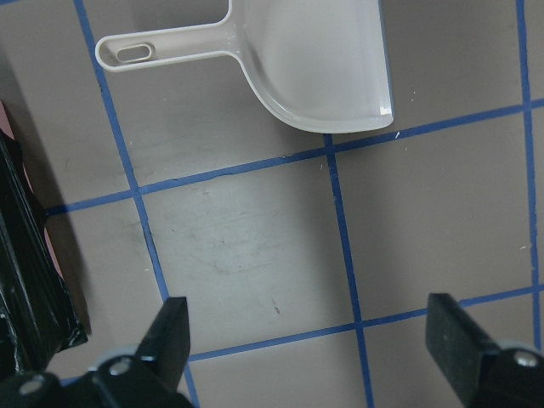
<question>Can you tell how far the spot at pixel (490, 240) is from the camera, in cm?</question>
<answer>50.6</answer>
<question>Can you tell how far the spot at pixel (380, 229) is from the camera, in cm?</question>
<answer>49.9</answer>
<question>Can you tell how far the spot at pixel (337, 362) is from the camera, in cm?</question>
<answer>54.0</answer>
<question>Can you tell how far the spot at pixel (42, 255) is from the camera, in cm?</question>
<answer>45.5</answer>
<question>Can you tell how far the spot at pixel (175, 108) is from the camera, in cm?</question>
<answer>45.7</answer>
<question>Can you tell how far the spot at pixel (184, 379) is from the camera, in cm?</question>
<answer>53.9</answer>
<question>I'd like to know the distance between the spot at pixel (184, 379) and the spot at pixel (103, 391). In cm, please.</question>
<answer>50.1</answer>
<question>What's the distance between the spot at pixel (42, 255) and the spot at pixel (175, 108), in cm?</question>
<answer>22.7</answer>
